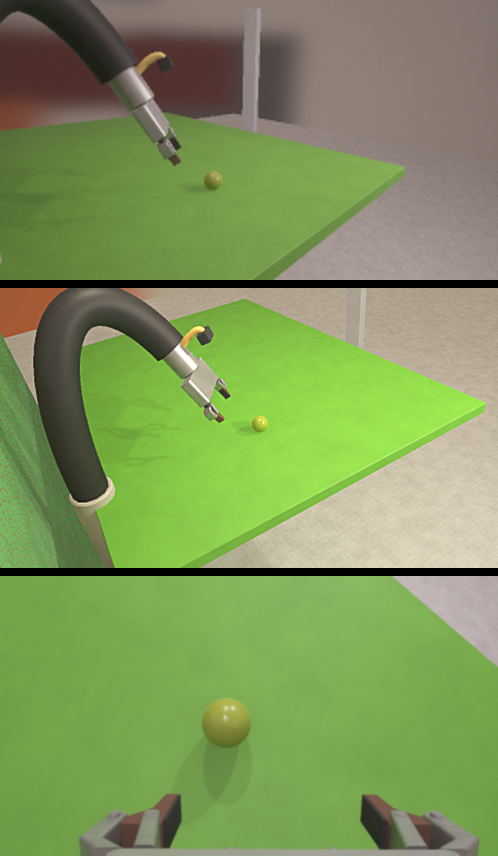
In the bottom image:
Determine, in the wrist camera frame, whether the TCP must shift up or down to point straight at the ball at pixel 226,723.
Up

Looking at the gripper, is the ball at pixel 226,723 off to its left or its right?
Left

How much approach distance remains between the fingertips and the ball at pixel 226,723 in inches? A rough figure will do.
Approx. 3 in

